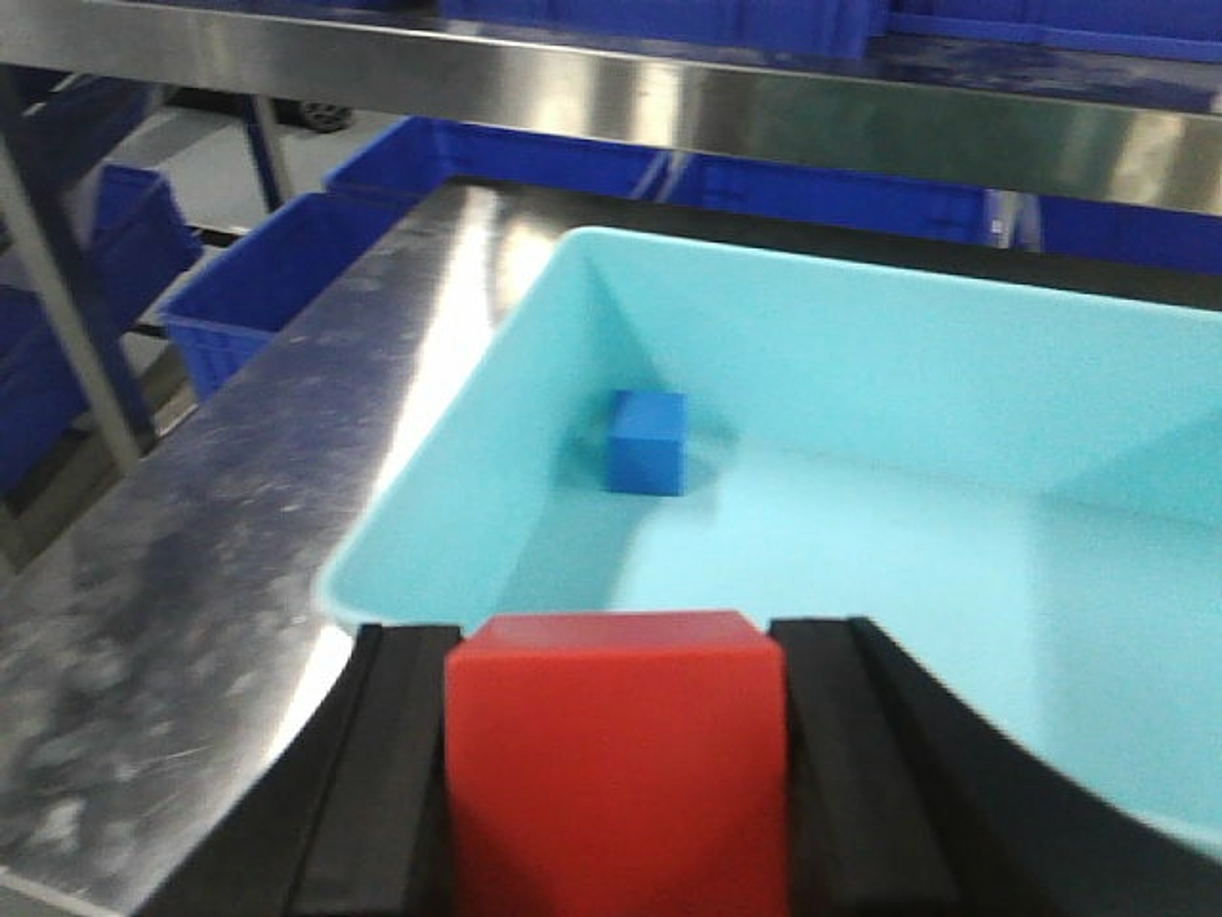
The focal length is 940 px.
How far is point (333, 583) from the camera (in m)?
0.261
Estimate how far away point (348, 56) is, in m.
0.679
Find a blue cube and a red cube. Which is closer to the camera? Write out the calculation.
Blue cube: at (646, 440), depth ≈ 40.7 cm
Red cube: at (617, 740), depth ≈ 9.0 cm
Depths: 9.0 < 40.7
Closer to the camera: red cube
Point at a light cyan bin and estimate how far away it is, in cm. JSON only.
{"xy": [969, 463], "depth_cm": 43.3}
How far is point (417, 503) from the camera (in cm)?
30.8
